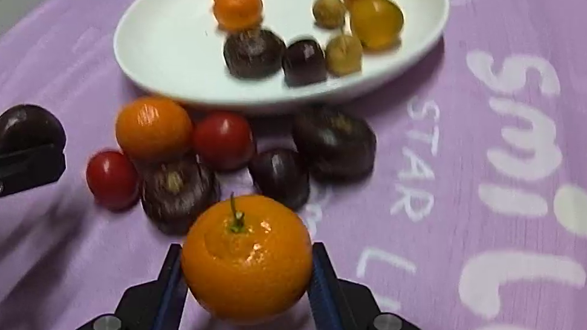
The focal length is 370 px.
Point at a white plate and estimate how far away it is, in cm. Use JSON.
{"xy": [168, 42], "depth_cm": 29.2}
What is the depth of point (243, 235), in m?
0.099
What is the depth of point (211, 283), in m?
0.097
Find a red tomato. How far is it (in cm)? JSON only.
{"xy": [111, 176], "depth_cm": 18.6}
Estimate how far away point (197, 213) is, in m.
0.172
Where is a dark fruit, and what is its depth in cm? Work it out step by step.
Position in the image: (279, 173)
Endpoints: (251, 159), (309, 188)
Size in pixels = √((309 − 251)² + (188 − 159)²) = 65 px
Actual size ≈ 3.0 cm
Distance = focal length × actual size / size in pixels = 370 × 3.0 / 65 = 17.1 cm
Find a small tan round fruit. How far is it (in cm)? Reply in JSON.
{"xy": [326, 9], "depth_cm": 24.9}
